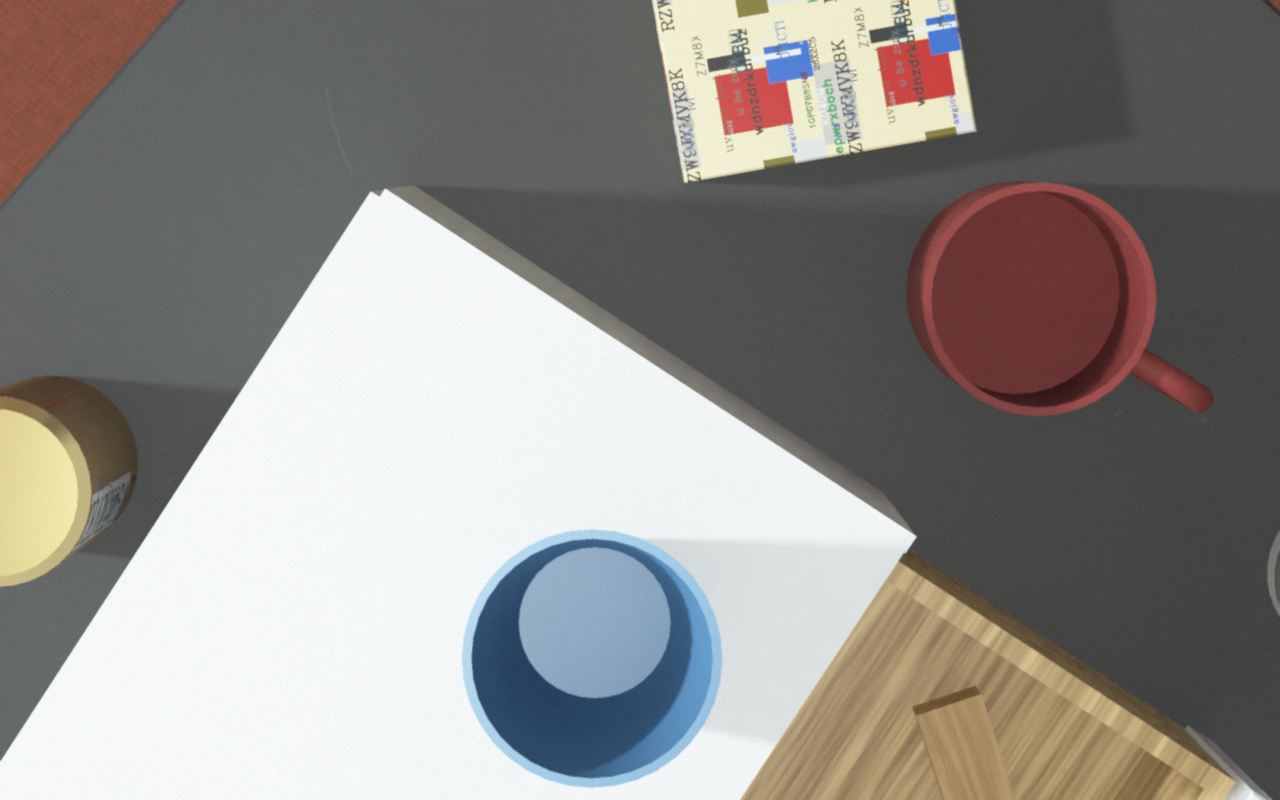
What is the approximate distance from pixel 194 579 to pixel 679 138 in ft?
0.817

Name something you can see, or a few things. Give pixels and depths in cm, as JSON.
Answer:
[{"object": "cup", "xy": [592, 658], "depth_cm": 115.6}]

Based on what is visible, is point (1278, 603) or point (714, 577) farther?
point (1278, 603)

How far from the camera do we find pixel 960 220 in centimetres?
122.9

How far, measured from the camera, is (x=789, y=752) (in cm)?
130.8

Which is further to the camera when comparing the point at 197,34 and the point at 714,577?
the point at 197,34

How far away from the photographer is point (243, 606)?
115.8 cm

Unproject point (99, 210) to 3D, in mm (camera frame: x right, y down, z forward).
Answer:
(-204, -71, 1303)

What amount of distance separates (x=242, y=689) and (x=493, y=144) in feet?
0.827

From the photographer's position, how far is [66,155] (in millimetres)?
1302

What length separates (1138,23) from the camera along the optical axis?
130.0 centimetres

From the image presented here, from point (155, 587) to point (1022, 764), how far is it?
0.351 meters

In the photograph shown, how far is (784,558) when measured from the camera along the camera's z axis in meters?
1.158

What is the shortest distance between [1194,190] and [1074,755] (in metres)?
0.218

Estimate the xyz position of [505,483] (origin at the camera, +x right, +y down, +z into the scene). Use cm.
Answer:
(-4.5, 2.8, 115.6)

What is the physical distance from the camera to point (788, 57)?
126.1cm

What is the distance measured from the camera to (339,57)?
4.263ft
